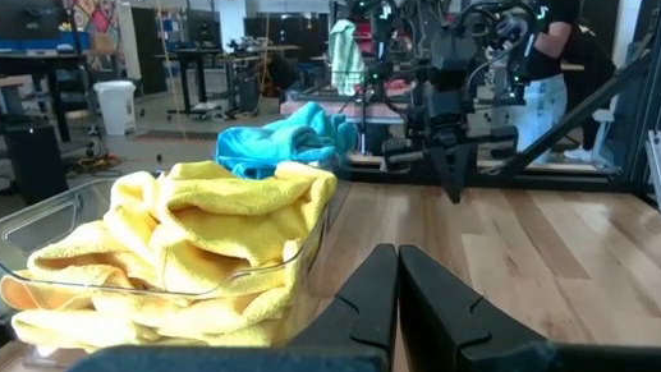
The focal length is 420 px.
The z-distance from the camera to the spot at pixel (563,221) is 0.58 meters.
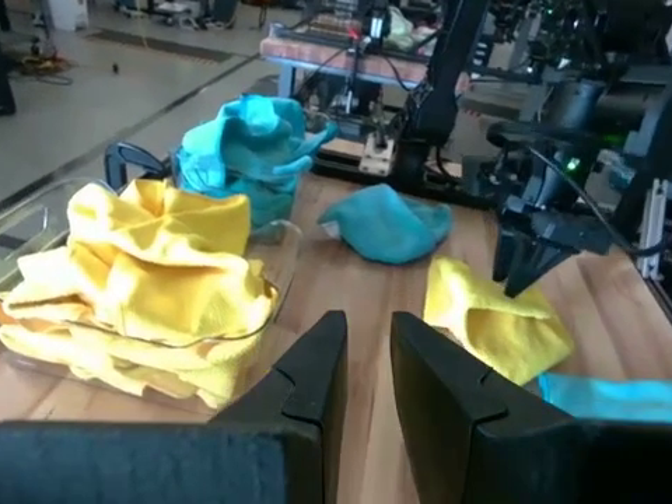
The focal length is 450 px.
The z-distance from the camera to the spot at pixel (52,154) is 2.58 meters.
